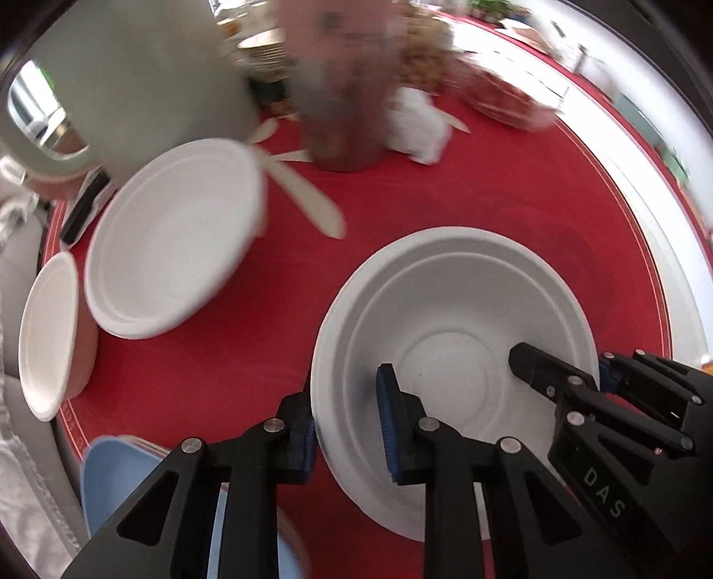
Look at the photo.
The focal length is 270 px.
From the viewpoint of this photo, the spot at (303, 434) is 7.8 centimetres away.
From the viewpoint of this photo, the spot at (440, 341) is 13.2 centimetres away.
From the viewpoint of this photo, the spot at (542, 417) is 9.7 centimetres away.
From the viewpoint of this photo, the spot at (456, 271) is 11.8 centimetres away.
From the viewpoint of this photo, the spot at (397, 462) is 6.6 centimetres away.
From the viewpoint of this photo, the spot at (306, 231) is 16.9 centimetres away.
